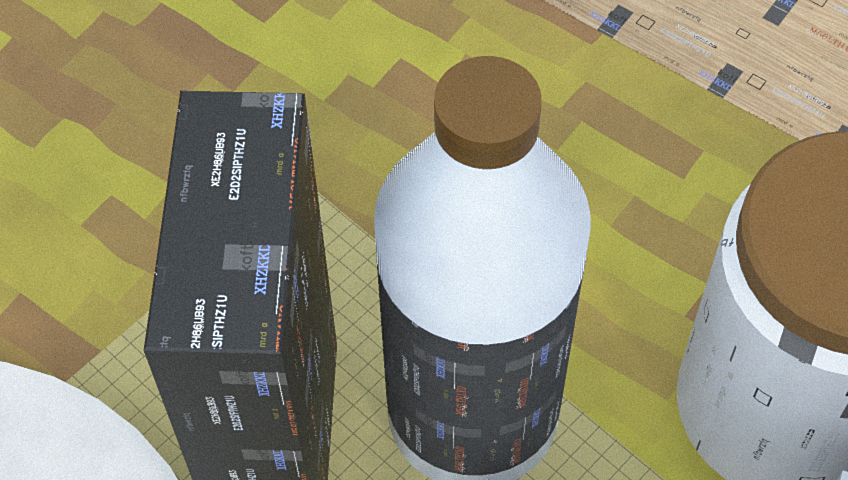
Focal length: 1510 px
How far is the box at pixel (244, 292) from me, looking through this camera? [mm] Roughly is fine. Answer in JSON.
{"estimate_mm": 430}
Guess how far the bottle at pixel (479, 279) is from the lens. [mm] Roughly is fine. Answer in JSON.
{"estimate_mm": 452}
How far off is the spot at pixel (23, 155) from whoever took this picture? [mm] Roughly is fine. Answer in JSON.
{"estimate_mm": 667}
What's the distance from my viewpoint to the spot at pixel (405, 430)? [mm] Roughly is fine. Answer in JSON.
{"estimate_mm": 566}
